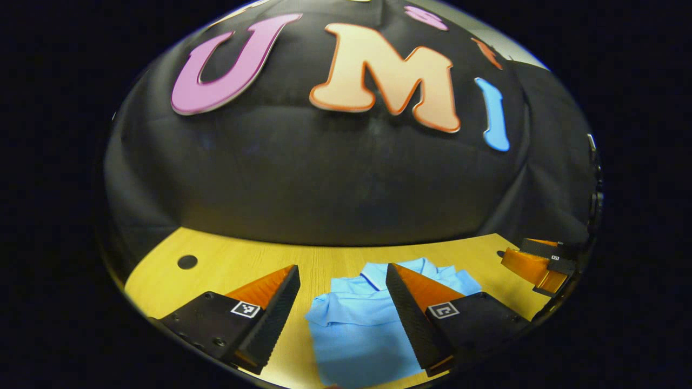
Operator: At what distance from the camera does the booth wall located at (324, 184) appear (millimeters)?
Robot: 321 mm
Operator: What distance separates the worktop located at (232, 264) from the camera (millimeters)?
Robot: 260 mm
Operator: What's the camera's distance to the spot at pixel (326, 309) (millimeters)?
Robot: 206 mm
